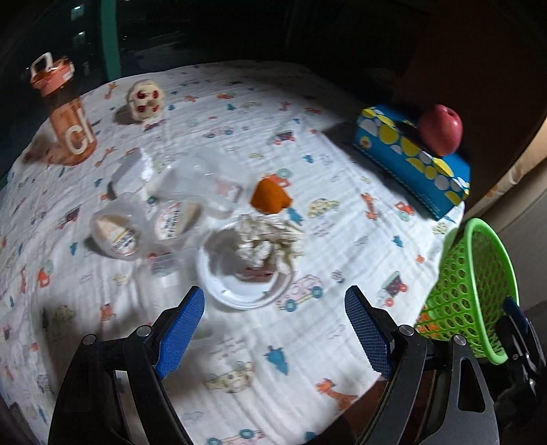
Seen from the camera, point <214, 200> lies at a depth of 25 cm.
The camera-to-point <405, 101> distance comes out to 33 cm.
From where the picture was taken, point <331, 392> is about 15 cm away.
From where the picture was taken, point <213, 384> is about 15 cm away.
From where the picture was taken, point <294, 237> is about 18 cm away.
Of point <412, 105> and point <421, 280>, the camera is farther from point <412, 105>.
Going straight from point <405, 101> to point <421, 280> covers 39 cm.
